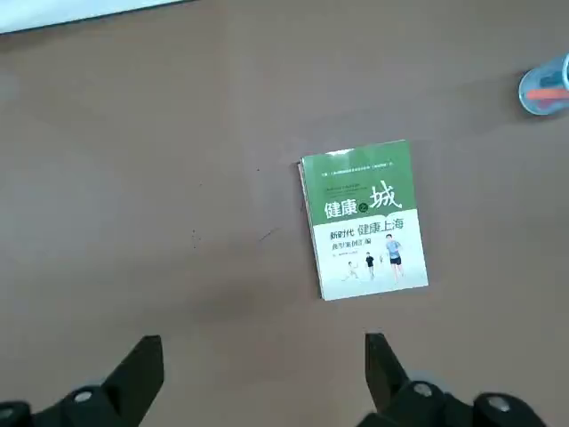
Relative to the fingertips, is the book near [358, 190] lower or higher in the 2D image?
higher

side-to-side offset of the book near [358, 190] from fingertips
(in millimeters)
right by 125mm

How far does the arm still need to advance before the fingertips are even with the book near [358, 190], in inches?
16.2in

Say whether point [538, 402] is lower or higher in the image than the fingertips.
lower

